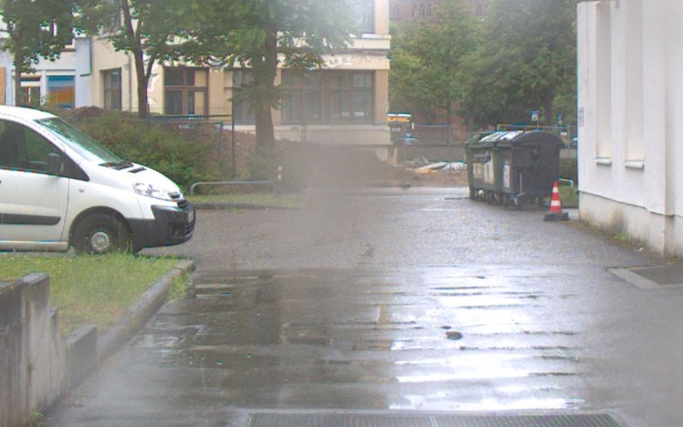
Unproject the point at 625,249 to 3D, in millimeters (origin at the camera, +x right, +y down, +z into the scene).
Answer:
(3553, 423, 16885)

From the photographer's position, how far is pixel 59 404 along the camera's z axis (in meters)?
7.78

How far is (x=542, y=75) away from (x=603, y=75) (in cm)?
5628

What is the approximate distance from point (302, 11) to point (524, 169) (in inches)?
332

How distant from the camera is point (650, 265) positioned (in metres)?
15.0

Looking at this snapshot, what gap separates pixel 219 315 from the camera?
468 inches

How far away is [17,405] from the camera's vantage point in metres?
6.88

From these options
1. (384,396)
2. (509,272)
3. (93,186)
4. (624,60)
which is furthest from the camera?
(624,60)

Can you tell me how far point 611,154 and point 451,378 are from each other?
40.0 ft

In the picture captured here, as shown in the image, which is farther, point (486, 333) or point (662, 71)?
point (662, 71)

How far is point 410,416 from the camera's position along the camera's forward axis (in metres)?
7.60

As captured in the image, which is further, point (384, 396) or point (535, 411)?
point (384, 396)

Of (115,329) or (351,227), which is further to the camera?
(351,227)

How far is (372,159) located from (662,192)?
3695cm

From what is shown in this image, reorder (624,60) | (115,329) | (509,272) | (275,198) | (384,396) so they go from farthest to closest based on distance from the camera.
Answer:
(275,198) > (624,60) > (509,272) > (115,329) > (384,396)

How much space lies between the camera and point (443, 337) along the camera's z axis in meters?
10.6

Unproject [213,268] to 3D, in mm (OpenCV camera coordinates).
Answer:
(-1525, 612, 15880)

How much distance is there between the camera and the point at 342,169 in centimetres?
5140

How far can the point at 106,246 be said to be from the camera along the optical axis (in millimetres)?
15832

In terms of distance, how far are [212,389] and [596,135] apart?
13001 millimetres

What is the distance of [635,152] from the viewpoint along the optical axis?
60.5ft

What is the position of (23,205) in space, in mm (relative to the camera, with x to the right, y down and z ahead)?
(-3777, -92, 15775)

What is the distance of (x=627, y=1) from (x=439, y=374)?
10.5m
